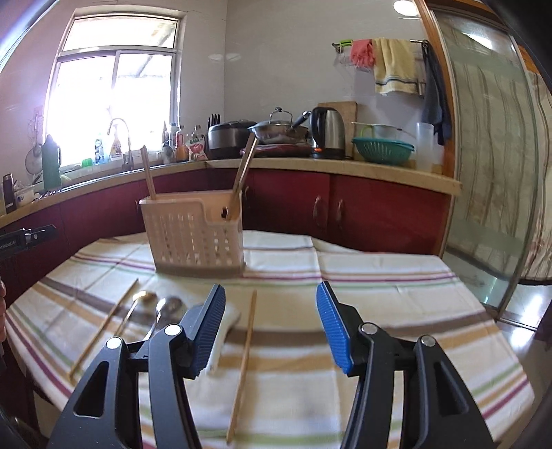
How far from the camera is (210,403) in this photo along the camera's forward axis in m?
0.156

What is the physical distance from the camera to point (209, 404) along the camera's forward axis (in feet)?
0.508

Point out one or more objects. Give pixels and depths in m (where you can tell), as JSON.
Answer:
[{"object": "glass door", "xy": [490, 173]}, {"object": "white spoon", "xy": [224, 332], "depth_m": 0.242}]

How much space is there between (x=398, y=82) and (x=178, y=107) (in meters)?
1.545

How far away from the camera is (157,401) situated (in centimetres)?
4.0

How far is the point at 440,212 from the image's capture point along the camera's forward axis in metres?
0.452

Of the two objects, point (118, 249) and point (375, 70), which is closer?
point (118, 249)

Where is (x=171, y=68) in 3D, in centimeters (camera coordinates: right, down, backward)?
(-84.3, -144.6, -123.5)

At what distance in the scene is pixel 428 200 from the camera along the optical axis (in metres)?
0.466

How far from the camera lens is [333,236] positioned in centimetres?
71.2

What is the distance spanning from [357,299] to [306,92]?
1.328 m

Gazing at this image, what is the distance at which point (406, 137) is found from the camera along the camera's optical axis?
852 millimetres

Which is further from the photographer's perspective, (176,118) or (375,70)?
(176,118)

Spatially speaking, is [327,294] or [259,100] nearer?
[327,294]

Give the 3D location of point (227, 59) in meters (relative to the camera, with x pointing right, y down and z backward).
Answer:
(-0.391, -1.656, -1.435)

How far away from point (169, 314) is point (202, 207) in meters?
0.173

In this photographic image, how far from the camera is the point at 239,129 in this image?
1.114 meters

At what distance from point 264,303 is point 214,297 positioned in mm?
220
